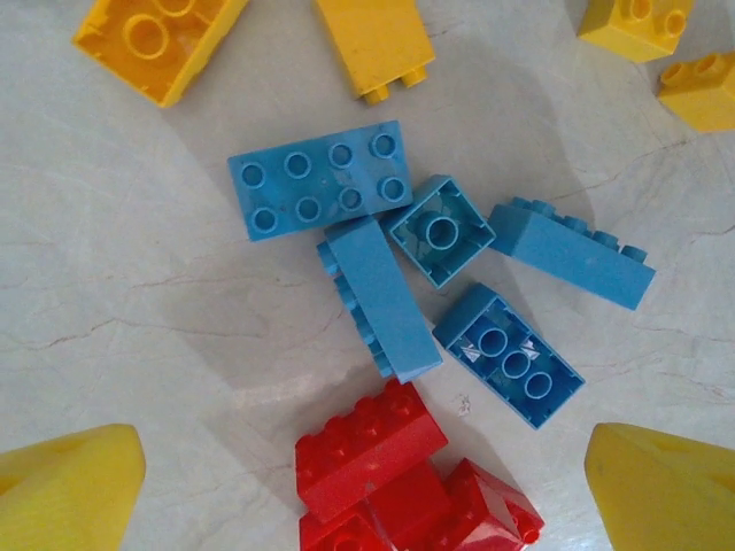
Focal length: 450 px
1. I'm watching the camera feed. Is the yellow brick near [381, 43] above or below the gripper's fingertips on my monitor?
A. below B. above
B.
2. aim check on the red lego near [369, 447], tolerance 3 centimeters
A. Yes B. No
B.
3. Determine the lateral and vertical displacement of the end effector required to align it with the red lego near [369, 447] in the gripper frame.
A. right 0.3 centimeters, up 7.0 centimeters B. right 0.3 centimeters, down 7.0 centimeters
B.
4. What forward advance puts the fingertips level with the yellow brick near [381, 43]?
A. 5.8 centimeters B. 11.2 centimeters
B.
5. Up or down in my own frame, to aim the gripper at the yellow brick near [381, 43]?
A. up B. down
A.
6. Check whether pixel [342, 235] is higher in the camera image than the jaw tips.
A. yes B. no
A.
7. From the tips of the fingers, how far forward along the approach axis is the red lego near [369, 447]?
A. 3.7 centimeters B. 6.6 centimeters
B.
